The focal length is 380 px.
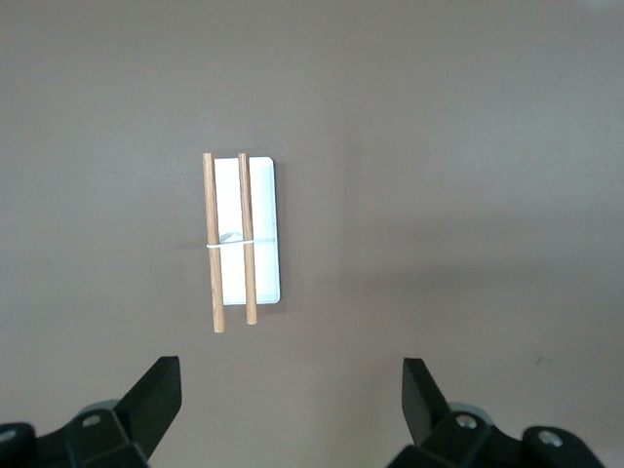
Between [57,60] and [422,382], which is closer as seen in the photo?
[422,382]

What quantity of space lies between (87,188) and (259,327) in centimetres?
36.7

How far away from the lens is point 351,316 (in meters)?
0.644

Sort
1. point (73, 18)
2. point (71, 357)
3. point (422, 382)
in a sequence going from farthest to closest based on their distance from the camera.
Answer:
point (71, 357), point (73, 18), point (422, 382)

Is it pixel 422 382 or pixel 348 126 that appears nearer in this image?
pixel 422 382

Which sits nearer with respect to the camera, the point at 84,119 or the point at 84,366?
the point at 84,119

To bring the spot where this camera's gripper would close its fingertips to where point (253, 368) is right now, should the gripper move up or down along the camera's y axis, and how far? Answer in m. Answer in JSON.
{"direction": "down", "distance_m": 0.162}

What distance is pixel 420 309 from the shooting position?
0.644 metres

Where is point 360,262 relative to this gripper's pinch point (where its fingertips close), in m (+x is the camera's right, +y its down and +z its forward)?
(0.086, -0.021, 0.470)

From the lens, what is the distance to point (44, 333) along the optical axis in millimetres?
643

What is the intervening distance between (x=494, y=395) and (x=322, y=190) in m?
0.470

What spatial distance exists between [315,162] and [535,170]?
36.5 cm

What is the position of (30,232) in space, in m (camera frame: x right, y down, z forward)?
(-0.475, -0.009, 0.625)

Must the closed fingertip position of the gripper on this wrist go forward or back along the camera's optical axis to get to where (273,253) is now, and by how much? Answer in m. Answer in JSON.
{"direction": "forward", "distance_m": 0.451}

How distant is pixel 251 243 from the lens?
548mm

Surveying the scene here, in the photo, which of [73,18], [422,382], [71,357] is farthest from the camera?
[71,357]

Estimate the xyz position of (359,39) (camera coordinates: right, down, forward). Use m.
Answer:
(0.070, -0.316, 0.598)

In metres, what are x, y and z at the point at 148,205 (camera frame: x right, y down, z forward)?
(-0.275, -0.055, 0.622)

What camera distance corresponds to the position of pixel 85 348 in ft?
2.121

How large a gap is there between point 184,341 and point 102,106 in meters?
0.410

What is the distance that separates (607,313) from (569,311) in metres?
0.067

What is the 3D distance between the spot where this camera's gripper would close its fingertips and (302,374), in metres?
0.520

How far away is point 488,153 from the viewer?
61.8cm

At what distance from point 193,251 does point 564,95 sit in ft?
2.163

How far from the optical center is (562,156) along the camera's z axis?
2.031ft

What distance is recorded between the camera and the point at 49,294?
2.087ft

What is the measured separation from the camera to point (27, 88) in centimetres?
60.1
